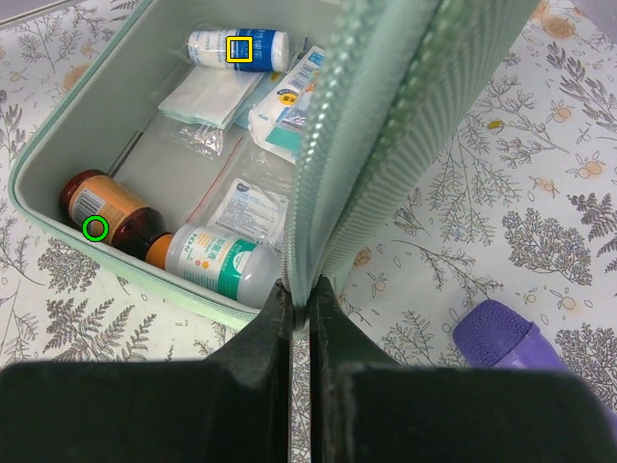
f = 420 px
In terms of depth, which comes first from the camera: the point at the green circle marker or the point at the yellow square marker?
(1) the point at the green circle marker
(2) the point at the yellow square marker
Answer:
1
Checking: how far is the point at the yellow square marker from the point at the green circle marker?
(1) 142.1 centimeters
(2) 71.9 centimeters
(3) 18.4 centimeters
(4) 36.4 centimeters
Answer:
3
